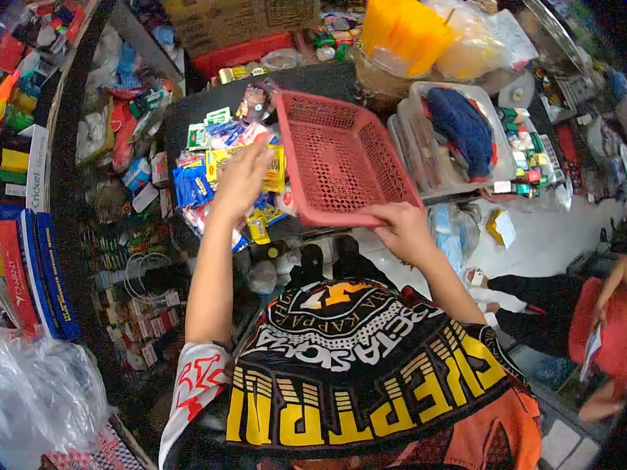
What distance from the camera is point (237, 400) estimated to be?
0.16 meters

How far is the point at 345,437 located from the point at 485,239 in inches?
62.73

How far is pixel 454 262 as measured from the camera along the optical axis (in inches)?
39.18

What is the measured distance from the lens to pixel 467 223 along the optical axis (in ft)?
3.29

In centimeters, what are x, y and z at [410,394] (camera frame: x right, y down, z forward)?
(8.0, 12.7, 15.0)

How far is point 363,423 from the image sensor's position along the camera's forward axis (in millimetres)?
138

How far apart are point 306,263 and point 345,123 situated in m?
0.80

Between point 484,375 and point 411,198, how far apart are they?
0.30 metres

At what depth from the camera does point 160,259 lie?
1.995ft

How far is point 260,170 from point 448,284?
0.973 ft

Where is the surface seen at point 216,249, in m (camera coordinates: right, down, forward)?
(-0.122, 0.019, 0.288)

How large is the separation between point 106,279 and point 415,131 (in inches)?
34.84

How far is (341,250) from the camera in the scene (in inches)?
47.86

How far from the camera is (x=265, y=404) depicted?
0.15m

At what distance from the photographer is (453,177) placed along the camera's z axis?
0.31 m

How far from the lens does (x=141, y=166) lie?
513mm

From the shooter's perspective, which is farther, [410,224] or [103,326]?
[103,326]

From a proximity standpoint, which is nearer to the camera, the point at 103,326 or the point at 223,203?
the point at 223,203

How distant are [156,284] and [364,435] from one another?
0.70 metres

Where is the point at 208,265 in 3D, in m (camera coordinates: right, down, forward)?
(-0.132, 0.038, 0.284)
